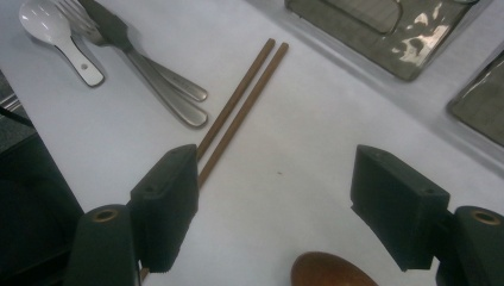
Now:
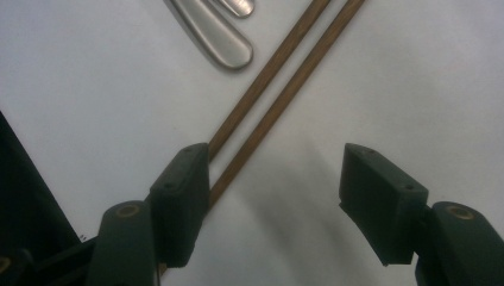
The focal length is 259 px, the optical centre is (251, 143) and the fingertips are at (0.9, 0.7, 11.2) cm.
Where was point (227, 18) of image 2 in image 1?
[191, 101]
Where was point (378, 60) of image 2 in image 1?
[280, 110]
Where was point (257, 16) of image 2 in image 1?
[208, 99]
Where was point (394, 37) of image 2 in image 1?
[286, 98]
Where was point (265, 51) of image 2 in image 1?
[215, 115]
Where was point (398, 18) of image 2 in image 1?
[287, 88]
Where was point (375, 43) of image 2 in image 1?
[276, 102]
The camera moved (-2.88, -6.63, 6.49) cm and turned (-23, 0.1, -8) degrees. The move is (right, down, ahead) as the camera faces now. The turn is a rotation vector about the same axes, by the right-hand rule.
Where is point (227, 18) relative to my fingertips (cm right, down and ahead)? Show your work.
Match in image 1: (191, 101)
Lens distortion: small
Without the rotation = (191, 101) rotated by (23, -0.1, 8) degrees = (196, -30)
Disparity in y = -30 − 18 = -48 px
Pixels from centre = -30 − 143 = -173 px
Depth = (focal length × move down − pixels from centre × move ahead) / disparity = (259 × (-6.63) − (-173) × 6.49) / (-48) = (-1717.17 − (-1122.77)) / (-48) = -594.4 / (-48) = 12.4 cm
Right of the camera = (x − centre x) × depth / focal length = (227 − 251) × 12.4 / 259 = -1.1 cm
Down from the camera = (y − centre y) × depth / focal length = (18 − 143) × 12.4 / 259 = -6.0 cm
From the fingertips = (right, down, depth) − fingertips = (-1.1, -6.0, 12.4) − (0.9, 0.7, 11.2) = (-2.0, -6.7, 1.2) cm
Is that point where the fingertips would close? no
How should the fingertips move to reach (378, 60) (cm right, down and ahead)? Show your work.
Match in image 1: (280, 110)
Lens distortion: small
Without the rotation = (280, 110) rotated by (23, -0.1, 8) degrees = (297, -2)
Disparity in x = 297 − 378 = -81 px
Pixels from centre = 297 − 251 = 46 px
Depth = (focal length × move right − pixels from centre × move ahead) / disparity = (259 × (-2.88) − 46 × 6.49) / (-81) = (-745.92 − 298.54) / (-81) = -1044.46 / (-81) = 12.9 cm
Right of the camera = (x − centre x) × depth / focal length = (378 − 251) × 12.9 / 259 = 6.3 cm
Down from the camera = (y − centre y) × depth / focal length = (60 − 143) × 12.9 / 259 = -4.1 cm
From the fingertips = (right, down, depth) − fingertips = (6.3, -4.1, 12.9) − (0.9, 0.7, 11.2) = (5.4, -4.8, 1.7) cm
Is that point where the fingertips would close? no
